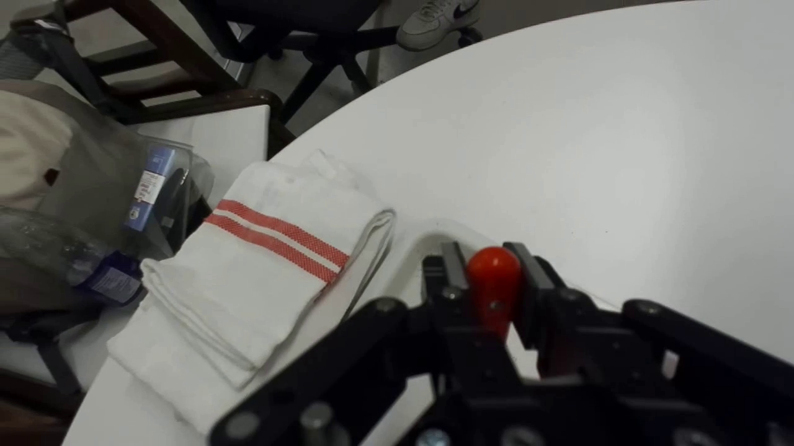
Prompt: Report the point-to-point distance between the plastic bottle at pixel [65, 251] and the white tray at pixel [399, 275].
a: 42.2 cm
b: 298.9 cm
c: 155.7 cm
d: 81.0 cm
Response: a

